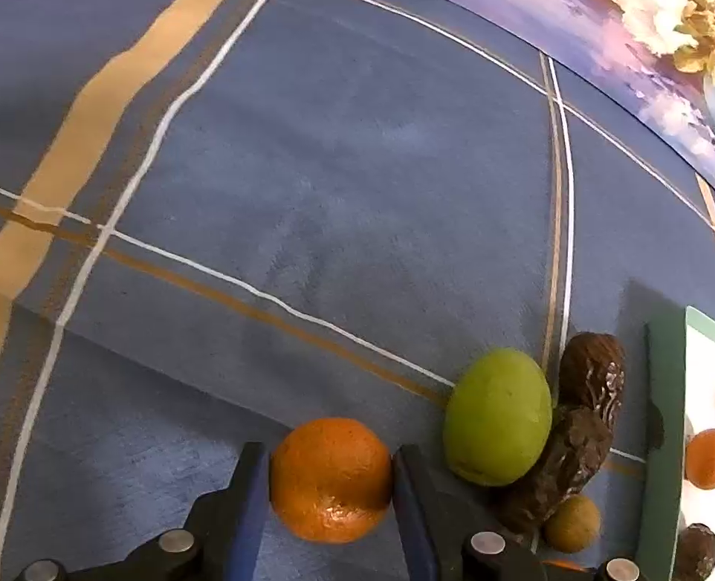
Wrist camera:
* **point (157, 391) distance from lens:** 5.4 in
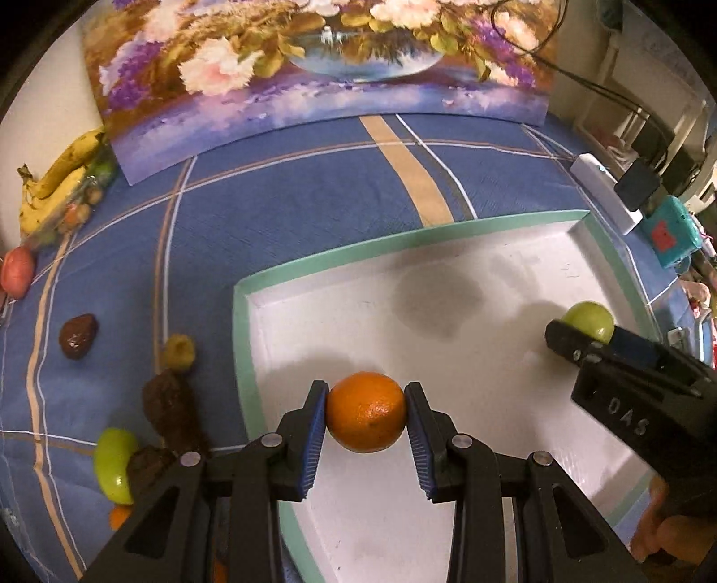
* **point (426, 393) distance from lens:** 5.7 in
